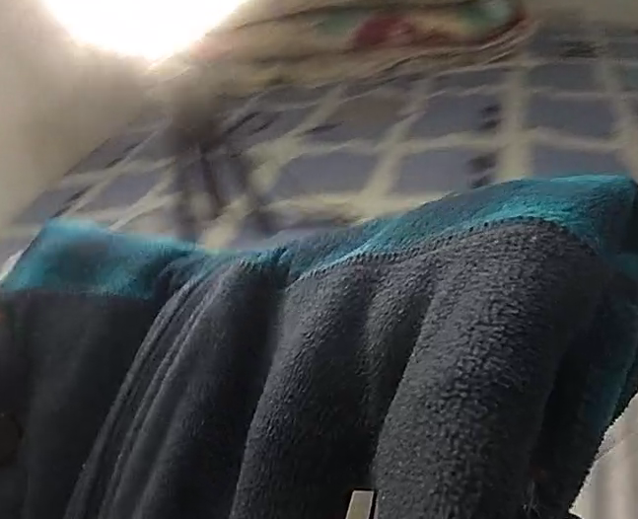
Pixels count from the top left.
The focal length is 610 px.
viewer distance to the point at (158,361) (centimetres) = 19.0
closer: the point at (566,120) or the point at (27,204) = point at (566,120)
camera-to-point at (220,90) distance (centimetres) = 107.9
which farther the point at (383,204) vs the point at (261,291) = point at (383,204)
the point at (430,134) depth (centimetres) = 75.3
